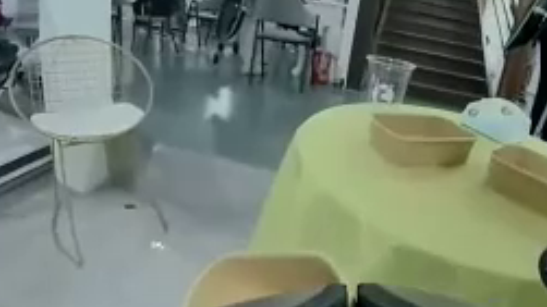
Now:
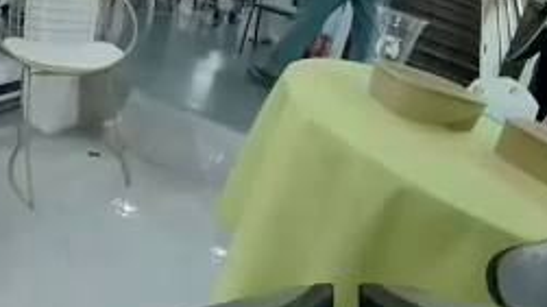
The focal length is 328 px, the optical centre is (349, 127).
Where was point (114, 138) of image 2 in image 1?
[146, 190]
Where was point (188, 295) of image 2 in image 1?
out of view
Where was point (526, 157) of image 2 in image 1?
[516, 188]
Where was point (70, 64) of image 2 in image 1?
[96, 132]
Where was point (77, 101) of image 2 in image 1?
[106, 160]
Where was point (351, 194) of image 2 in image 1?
[374, 253]
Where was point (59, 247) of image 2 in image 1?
[114, 299]
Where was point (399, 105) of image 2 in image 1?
[397, 155]
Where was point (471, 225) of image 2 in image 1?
[466, 268]
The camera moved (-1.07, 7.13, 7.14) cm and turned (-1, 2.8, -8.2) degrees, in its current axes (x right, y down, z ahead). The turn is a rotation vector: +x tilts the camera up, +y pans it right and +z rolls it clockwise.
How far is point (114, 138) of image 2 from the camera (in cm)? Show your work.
Match in image 1: (146, 190)
Lens distortion: too large to triangulate
Depth by eye ≈ 133.6 cm
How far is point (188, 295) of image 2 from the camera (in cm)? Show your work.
Match in image 1: out of view, so can't triangulate
Depth by eye ≈ 84.5 cm
